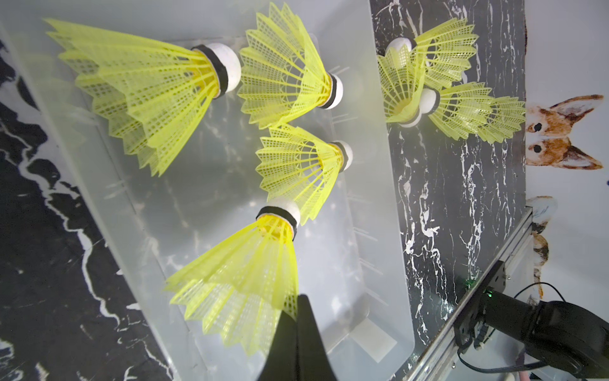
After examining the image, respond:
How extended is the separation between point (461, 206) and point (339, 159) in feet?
0.995

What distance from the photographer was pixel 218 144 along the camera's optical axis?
151 mm

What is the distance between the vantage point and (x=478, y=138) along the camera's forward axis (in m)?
0.357

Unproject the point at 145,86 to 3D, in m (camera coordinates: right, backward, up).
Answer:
(-0.061, -0.085, 0.037)

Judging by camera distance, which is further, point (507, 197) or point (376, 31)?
point (507, 197)

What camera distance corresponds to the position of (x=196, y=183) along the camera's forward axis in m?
0.146

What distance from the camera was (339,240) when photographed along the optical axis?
0.219 m

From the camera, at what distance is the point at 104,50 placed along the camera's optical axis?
0.260ft

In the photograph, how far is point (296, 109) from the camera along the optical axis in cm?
12.6

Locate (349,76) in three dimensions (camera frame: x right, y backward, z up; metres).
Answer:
(0.039, -0.161, 0.077)

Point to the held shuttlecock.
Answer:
[250, 270]

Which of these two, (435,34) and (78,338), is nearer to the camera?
(78,338)

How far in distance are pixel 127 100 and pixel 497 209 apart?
0.591m

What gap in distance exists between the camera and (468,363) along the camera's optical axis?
16.57 inches

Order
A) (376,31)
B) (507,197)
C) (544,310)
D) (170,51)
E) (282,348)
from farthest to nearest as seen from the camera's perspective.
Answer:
(507,197)
(544,310)
(376,31)
(170,51)
(282,348)

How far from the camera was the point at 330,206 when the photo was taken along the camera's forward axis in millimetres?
209

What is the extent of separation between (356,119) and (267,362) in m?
0.158

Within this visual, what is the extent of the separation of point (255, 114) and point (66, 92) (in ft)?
0.325
